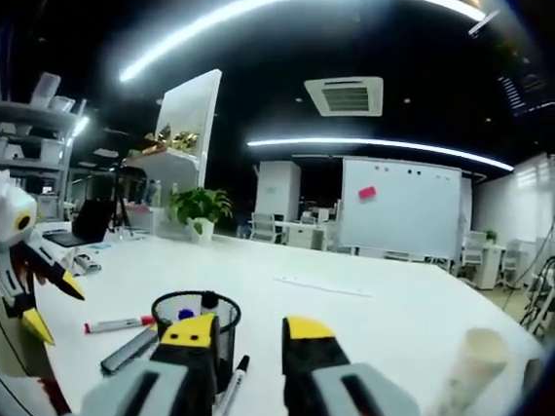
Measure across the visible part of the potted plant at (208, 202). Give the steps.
Actual span ≈ 29.5 cm
Endpoints: (183, 223), (224, 191)
Span in the image = √((224 − 183)² + (223 − 191)²) = 52 px
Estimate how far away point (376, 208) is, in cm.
114.1
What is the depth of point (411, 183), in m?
1.007
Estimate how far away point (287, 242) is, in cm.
344.3
